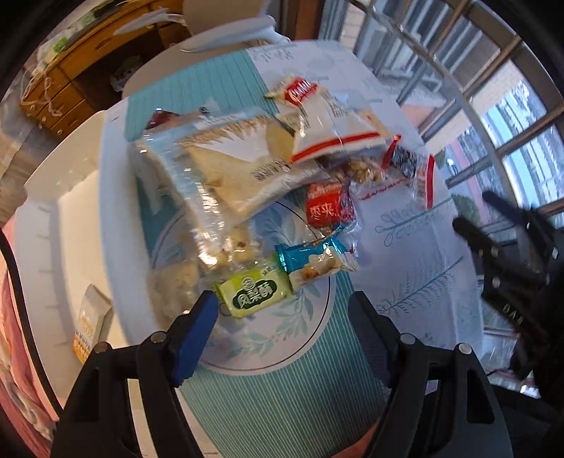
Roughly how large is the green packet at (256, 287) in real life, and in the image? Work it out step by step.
Real span ≈ 6.5 cm
Endpoints: (225, 304), (285, 273)
Span in pixels = sqrt((285 - 225)^2 + (304 - 273)^2) = 68 px
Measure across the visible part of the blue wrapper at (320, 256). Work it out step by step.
Real span ≈ 6.2 cm
Endpoints: (284, 268), (345, 248)
Span in pixels = sqrt((345 - 284)^2 + (268 - 248)^2) = 64 px
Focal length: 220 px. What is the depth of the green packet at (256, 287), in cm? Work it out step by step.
Depth = focal length * real span / span in pixels = 220 * 6.5 / 68 = 21.0 cm
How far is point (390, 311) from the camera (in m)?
0.215
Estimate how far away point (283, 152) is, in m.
0.197
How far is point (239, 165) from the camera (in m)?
0.174
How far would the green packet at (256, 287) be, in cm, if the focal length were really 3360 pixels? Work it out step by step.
Depth = focal length * real span / span in pixels = 3360 * 6.5 / 68 = 321.2 cm
